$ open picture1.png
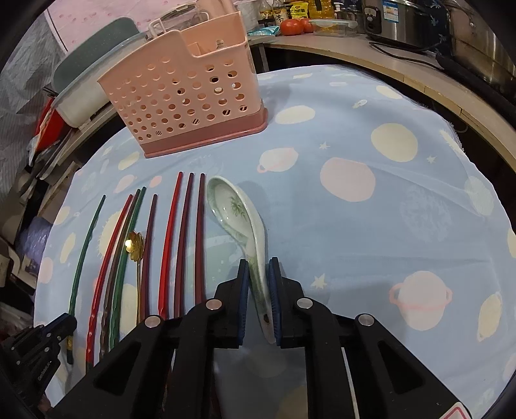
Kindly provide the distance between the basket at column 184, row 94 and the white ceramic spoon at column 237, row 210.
They're about 5.6 in apart.
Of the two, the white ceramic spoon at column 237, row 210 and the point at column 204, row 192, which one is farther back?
The more distant is the point at column 204, row 192.
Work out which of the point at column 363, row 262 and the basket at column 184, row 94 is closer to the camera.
That's the point at column 363, row 262.
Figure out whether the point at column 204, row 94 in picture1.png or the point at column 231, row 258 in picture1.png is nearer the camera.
The point at column 231, row 258 in picture1.png, I think.
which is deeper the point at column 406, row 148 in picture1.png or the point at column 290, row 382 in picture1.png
The point at column 406, row 148 in picture1.png lies farther out.
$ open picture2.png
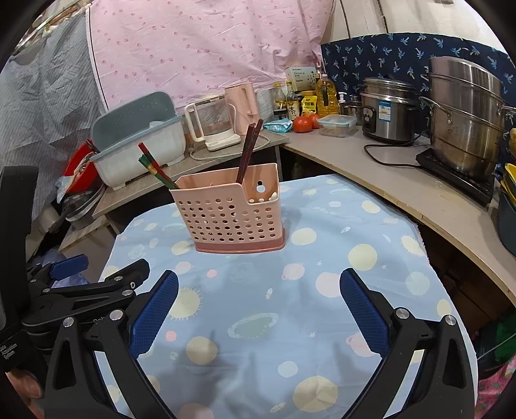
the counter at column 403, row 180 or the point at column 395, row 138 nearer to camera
Going with the counter at column 403, row 180.
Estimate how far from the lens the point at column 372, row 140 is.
26.7 in or so.
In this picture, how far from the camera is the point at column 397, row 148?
The camera is 23.2 in from the point at column 397, row 148.
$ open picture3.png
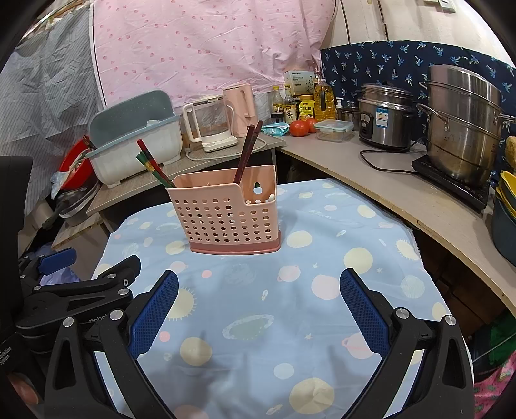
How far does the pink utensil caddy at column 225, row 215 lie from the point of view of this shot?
That's 13.0 in.
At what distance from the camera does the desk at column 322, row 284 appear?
Around 11.5 in.
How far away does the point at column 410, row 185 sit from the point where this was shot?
The depth is 17.1 in.
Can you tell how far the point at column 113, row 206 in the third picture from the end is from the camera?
The depth is 8.3 in.
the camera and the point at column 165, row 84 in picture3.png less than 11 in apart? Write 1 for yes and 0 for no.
0
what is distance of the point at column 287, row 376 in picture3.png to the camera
The camera is 7.3 in from the point at column 287, row 376 in picture3.png.
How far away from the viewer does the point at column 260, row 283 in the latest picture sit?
The camera is 12.4 in from the point at column 260, row 283 in the latest picture.
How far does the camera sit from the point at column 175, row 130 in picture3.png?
That's 25.9 in.
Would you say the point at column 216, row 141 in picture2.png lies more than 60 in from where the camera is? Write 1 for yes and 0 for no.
0
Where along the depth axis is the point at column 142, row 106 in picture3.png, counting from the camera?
Approximately 26.5 in.
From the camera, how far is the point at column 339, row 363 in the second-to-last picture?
Roughly 7.3 in.
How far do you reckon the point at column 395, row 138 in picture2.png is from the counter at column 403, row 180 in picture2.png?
roughly 11.9 in
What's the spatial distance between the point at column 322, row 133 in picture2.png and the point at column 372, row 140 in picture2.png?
Looks like 8.8 in.
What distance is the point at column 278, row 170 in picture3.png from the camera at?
36.2 in, roughly.
